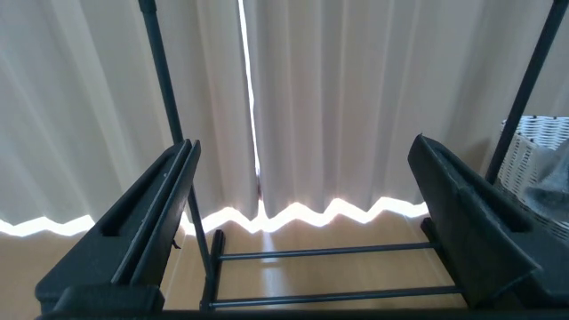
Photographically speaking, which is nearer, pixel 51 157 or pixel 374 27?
pixel 374 27

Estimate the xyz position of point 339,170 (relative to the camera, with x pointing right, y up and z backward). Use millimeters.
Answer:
(208, -34, -1021)

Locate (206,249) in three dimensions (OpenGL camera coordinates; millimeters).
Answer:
(-205, -248, -808)

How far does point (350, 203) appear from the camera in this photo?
3.580 ft

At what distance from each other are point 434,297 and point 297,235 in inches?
17.75

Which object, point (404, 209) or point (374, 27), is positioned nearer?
point (374, 27)

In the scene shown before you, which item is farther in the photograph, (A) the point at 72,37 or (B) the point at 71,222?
(B) the point at 71,222

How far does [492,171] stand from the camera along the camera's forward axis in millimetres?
690

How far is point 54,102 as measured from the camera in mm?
880

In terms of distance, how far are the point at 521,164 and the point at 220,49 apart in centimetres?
79.5

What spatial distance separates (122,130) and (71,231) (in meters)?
0.474

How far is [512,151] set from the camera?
0.678 m

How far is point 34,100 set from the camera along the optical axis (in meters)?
0.874

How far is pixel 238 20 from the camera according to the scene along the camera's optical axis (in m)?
0.747

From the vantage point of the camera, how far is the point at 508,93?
34.20 inches

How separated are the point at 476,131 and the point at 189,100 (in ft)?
2.993

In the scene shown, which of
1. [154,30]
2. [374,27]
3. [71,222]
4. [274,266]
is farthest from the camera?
[71,222]

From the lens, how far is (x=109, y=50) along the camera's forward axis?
0.803 metres

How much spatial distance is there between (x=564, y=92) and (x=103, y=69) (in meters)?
1.391

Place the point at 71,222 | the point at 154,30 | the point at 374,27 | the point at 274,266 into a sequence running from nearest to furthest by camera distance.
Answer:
the point at 154,30 → the point at 374,27 → the point at 274,266 → the point at 71,222

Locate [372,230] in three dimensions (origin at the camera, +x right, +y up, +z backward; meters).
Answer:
(0.328, -0.250, -1.029)

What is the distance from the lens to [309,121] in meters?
0.906

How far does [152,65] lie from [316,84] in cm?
46.6
